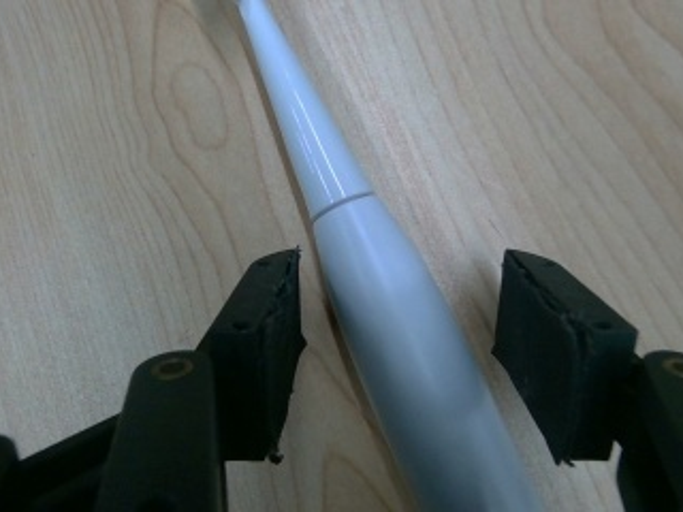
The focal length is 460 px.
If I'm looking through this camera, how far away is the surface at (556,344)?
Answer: Around 2.9 inches
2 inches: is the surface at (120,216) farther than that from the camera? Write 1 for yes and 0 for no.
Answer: 1
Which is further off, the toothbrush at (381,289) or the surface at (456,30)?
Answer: The surface at (456,30)
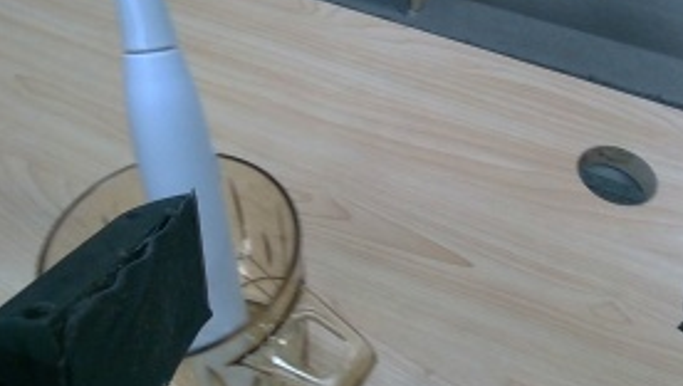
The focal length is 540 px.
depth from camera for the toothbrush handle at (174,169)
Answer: Around 6.7 inches
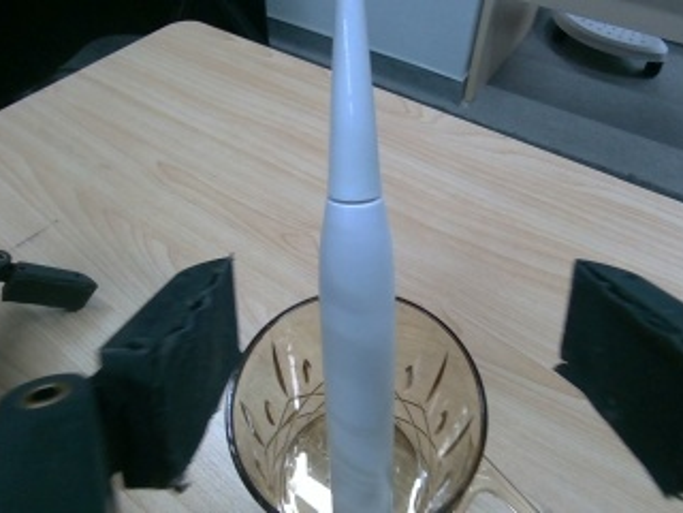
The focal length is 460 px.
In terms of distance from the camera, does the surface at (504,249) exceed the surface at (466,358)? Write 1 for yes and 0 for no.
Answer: 1
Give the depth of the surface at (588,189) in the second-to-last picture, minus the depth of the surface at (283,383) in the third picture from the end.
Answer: 8.9 inches
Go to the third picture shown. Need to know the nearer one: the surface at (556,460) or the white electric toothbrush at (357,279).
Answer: The white electric toothbrush at (357,279)
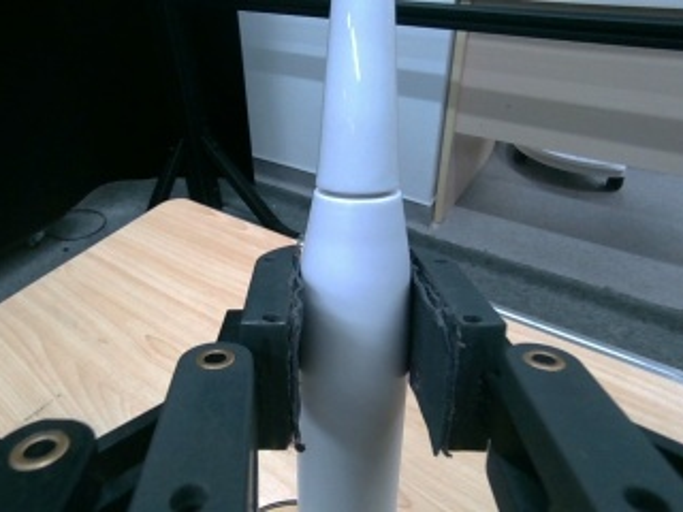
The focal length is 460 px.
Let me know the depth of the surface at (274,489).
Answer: Around 11.5 inches
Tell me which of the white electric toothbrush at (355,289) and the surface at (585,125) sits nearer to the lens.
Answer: The white electric toothbrush at (355,289)
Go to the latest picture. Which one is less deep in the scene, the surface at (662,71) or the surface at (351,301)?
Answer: The surface at (351,301)
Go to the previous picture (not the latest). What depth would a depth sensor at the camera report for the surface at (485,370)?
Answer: Around 9.8 inches
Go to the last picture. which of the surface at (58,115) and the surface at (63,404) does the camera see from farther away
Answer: The surface at (58,115)
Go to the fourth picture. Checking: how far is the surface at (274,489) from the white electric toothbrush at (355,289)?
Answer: Around 10.0 inches
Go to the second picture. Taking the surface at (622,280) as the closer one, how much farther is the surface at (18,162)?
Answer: Around 2.4 inches
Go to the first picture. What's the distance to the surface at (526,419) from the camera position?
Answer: Around 4.5 inches
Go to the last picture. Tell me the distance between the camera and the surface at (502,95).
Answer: Around 48.7 inches
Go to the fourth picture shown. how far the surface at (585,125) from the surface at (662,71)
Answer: Around 7.0 inches
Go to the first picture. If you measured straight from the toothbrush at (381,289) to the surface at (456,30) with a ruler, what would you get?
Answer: Around 3.0 inches
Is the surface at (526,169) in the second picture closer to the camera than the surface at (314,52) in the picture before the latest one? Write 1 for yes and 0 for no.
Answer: 1
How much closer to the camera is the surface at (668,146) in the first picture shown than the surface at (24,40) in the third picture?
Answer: 41.4 inches
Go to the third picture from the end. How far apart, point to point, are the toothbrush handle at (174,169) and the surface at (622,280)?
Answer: Around 9.0 inches
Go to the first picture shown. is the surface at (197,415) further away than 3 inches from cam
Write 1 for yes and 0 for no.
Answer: 0
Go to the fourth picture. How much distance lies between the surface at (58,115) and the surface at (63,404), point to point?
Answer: Around 47.0 inches
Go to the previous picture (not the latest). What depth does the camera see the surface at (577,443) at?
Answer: Around 8.8 inches
